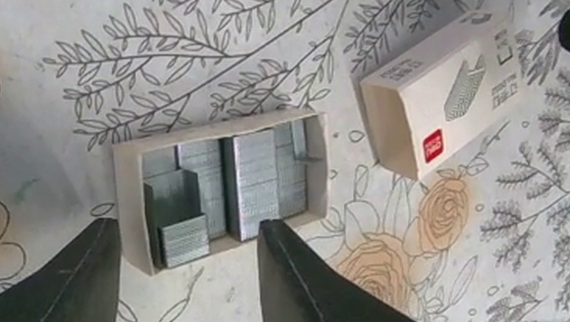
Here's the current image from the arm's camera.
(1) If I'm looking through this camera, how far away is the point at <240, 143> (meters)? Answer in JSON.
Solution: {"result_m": 0.164}
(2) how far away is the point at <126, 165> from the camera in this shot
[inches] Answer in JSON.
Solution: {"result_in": 5.9}
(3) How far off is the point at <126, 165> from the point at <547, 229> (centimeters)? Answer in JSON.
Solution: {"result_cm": 19.9}
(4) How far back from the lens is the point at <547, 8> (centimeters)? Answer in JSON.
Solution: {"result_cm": 26.0}
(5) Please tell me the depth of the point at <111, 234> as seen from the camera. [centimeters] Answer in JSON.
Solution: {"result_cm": 13.0}
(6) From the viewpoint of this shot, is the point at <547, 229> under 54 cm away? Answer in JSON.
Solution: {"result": true}
